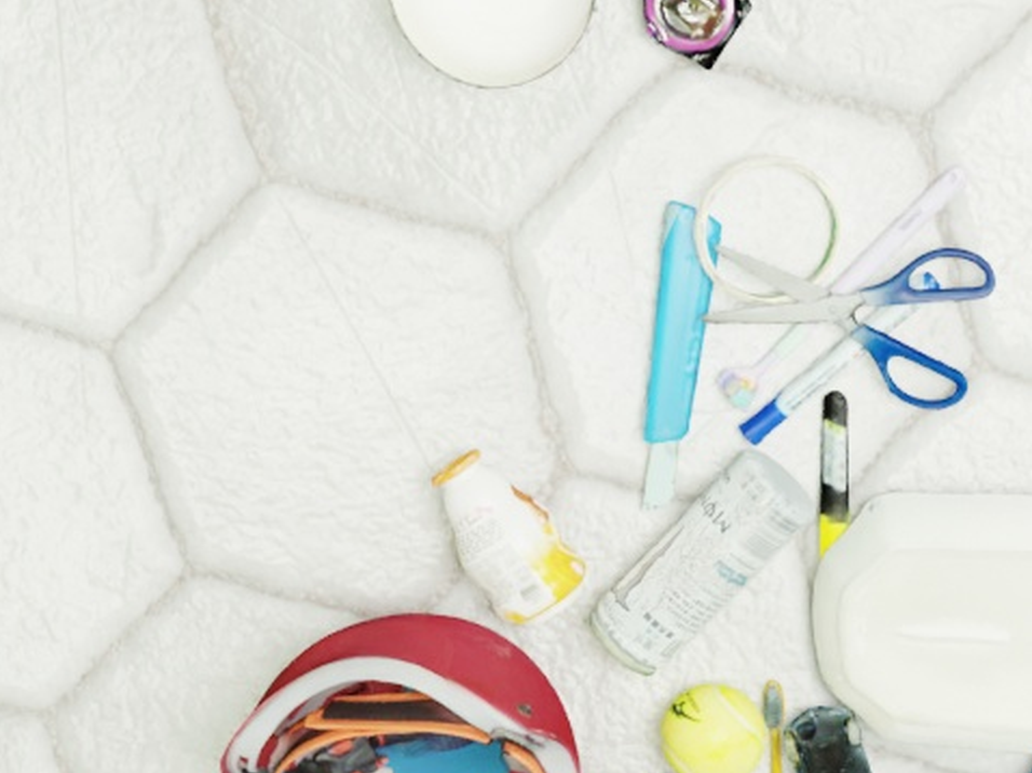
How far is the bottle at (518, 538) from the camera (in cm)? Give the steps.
Edge pixels: (445, 464), (555, 609)
Physical size: about 11.0 cm
Size in the image = sqrt((555 - 445)^2 + (609 - 464)^2) = 182 px
Focal length: about 1980 px
Distance = focal length * physical size / size in the image = 1980 * 11.0 / 182 = 119.7 cm
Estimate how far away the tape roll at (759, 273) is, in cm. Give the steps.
Edge pixels: (766, 155), (766, 306)
Physical size: about 8.7 cm
Size in the image = 306 - 155 = 151 px
Distance = focal length * physical size / size in the image = 1980 * 8.7 / 151 = 114.1 cm
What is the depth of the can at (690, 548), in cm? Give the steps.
Edge pixels: (788, 472), (612, 656)
Physical size: about 15.3 cm
Size in the image = sqrt((788 - 612)^2 + (656 - 472)^2) = 255 px
Distance = focal length * physical size / size in the image = 1980 * 15.3 / 255 = 118.8 cm
